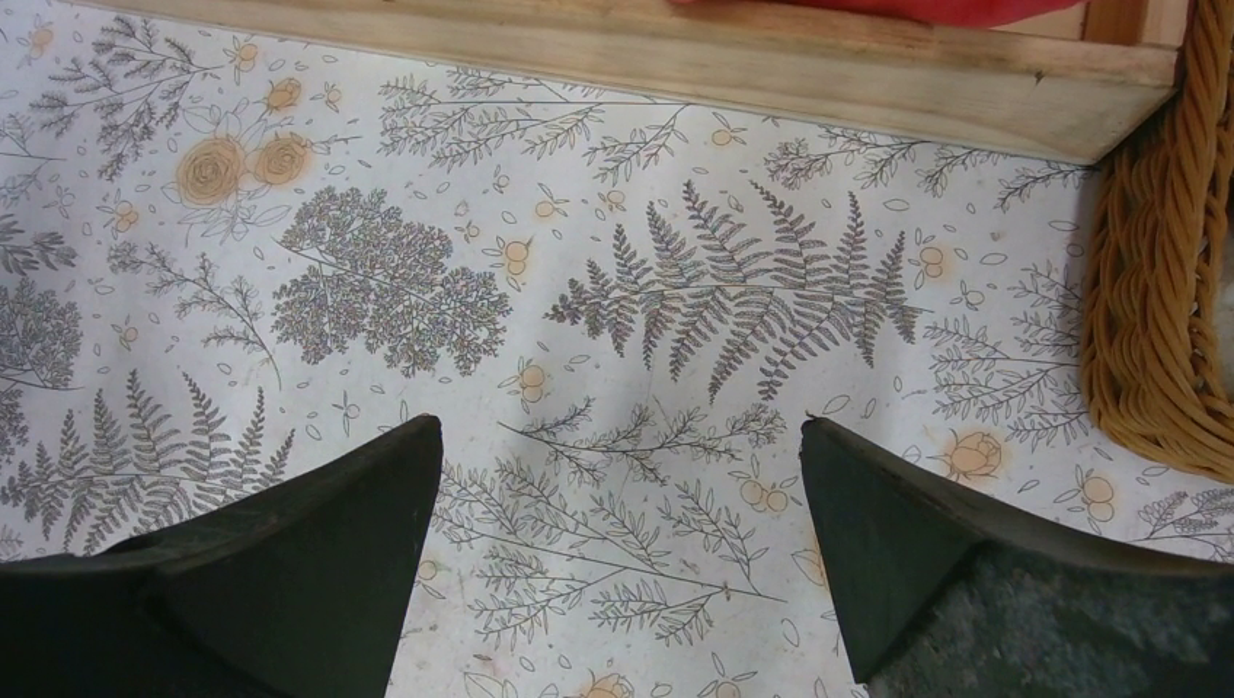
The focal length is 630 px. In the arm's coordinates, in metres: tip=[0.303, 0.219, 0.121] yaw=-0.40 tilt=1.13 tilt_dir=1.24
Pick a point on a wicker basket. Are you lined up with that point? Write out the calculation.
Wicker basket: at (1150, 364)
Where the gripper would land, going straight down: (665, 465)
Error right in the image ≈ 0.154 m
Error up in the image ≈ 0.024 m
Image right, in the arm's axes = (cos(yaw), sin(yaw)) = (cos(-0.40), sin(-0.40)) = (0.921, -0.389)
Image up, in the arm's axes = (-sin(yaw), cos(yaw)) = (0.389, 0.921)
Move = error right × image right + error up × image up = 0.154 × (0.921, -0.389) + 0.024 × (0.389, 0.921) = (0.151, -0.038) m
Goal = tip + move = (0.303, 0.219) + (0.151, -0.038) = (0.454, 0.181) m
Length of the move = √(0.151² + (-0.038)²) = 0.156 m
Lined up (within 0.02 m)? 0.156 ≥ 0.02, so no
